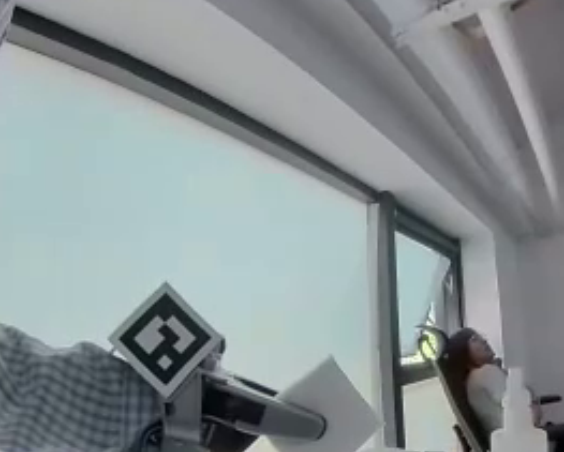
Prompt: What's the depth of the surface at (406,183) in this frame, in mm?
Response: 1478

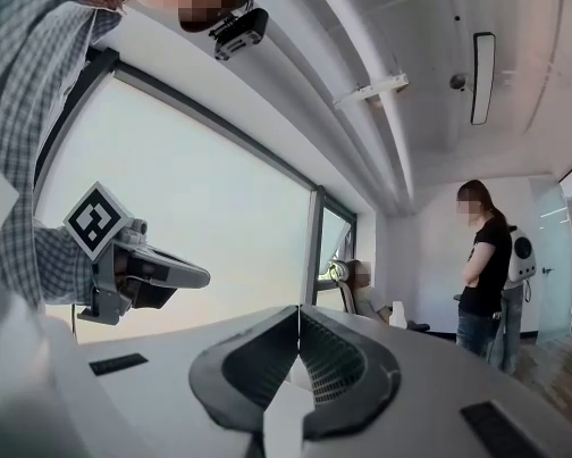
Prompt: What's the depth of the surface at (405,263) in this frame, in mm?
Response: 2444

